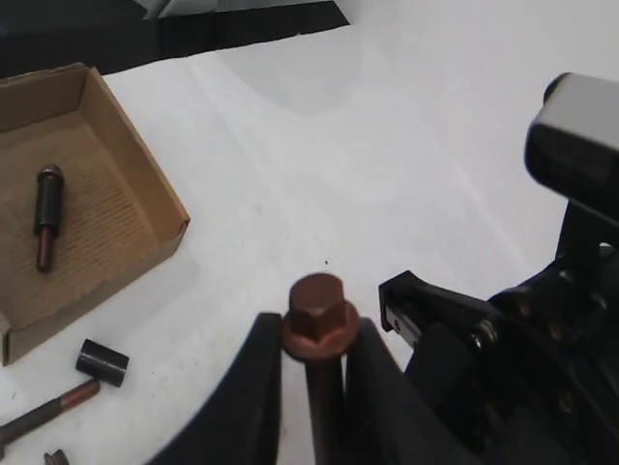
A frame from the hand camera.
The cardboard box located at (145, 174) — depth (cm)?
37.6 centimetres
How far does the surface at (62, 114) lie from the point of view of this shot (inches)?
15.8 inches
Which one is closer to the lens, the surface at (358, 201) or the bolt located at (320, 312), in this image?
the bolt located at (320, 312)
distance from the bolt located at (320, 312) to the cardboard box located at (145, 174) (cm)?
31.3 centimetres
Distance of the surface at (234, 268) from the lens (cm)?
40.1 centimetres
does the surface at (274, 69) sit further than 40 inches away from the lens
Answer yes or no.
no
